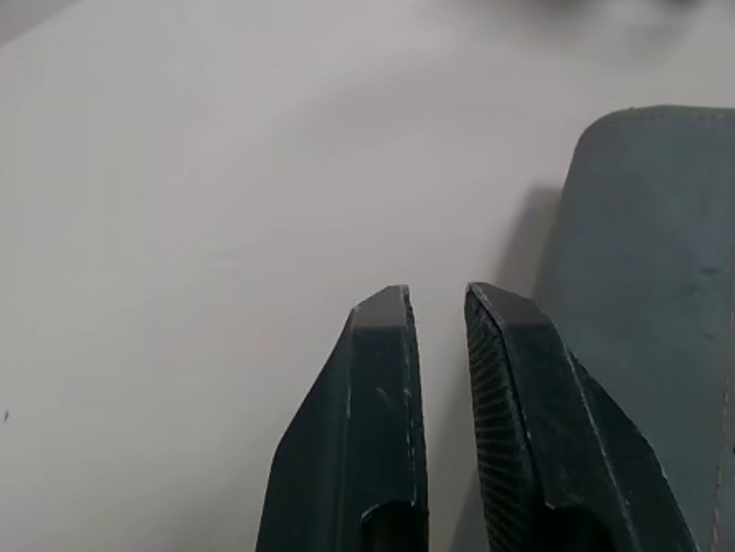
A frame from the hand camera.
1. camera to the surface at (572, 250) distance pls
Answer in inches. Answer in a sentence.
From where the picture was taken, the surface at (572, 250) is about 6.2 inches away.
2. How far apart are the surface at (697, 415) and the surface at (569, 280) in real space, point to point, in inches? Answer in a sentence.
From the surface at (697, 415) to the surface at (569, 280) it is 1.7 inches.
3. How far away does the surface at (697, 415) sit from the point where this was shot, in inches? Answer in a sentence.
The distance between the lens and the surface at (697, 415) is 4.8 inches.
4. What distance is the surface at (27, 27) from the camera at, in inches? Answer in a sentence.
The distance from the camera to the surface at (27, 27) is 15.7 inches.
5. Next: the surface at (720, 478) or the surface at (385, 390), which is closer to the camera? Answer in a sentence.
Of the surface at (720, 478) and the surface at (385, 390), the one in front from the camera's view is the surface at (385, 390).
